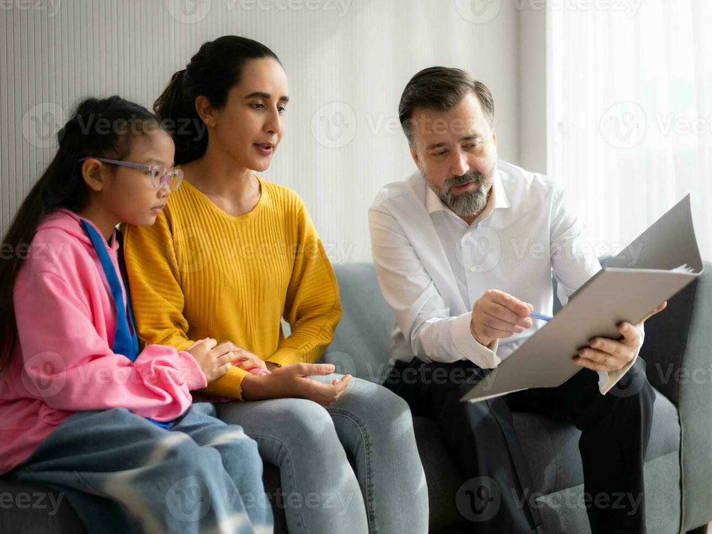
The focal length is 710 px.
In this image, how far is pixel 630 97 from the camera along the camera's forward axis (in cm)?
258

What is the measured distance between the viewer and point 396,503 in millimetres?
1314

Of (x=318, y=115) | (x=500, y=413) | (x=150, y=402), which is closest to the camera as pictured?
(x=150, y=402)

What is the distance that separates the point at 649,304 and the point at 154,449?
0.86 m

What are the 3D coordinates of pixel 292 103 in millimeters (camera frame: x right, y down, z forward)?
(-199, -516, 2257)

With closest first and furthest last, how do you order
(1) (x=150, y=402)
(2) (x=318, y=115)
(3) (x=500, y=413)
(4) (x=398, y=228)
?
(1) (x=150, y=402) < (3) (x=500, y=413) < (4) (x=398, y=228) < (2) (x=318, y=115)

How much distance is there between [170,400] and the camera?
48.4 inches

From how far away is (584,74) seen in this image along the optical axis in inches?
108

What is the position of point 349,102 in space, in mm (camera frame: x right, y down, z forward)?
(-22, -553, 2407)

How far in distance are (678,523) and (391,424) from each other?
992 millimetres

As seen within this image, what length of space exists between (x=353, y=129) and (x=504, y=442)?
1.32 m

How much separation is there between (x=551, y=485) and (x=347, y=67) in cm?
148

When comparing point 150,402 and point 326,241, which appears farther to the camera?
point 326,241

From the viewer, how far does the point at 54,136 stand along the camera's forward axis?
1.79 metres

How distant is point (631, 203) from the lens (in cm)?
260

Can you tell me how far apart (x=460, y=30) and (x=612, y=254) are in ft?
3.35

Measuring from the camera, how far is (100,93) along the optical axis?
188cm

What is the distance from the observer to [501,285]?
179cm

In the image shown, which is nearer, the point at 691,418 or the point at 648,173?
the point at 691,418

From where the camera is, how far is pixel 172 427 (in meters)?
1.25

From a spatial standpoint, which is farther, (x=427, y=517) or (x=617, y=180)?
(x=617, y=180)

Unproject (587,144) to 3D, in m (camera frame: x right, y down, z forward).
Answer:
(0.90, -0.48, 2.75)

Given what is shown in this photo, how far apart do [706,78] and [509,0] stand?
894 millimetres
